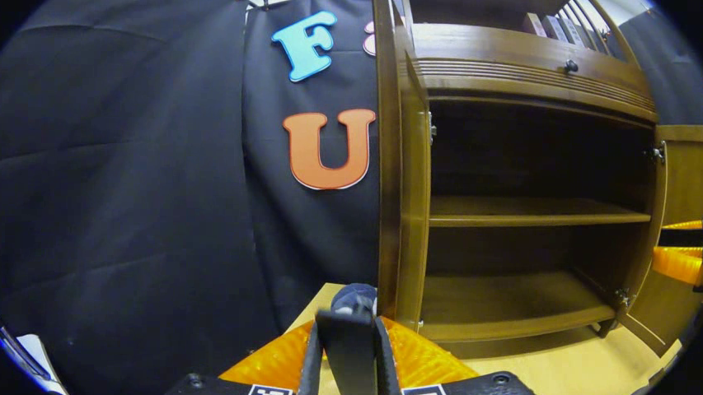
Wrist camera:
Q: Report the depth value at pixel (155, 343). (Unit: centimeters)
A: 48.5 centimeters
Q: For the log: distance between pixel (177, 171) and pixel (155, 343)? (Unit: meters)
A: 0.579 meters
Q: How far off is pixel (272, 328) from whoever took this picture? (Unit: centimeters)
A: 92.5 centimeters
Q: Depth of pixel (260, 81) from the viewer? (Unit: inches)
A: 32.7 inches
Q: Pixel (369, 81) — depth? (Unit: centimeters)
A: 81.4 centimeters
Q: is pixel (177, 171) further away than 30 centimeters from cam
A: Yes
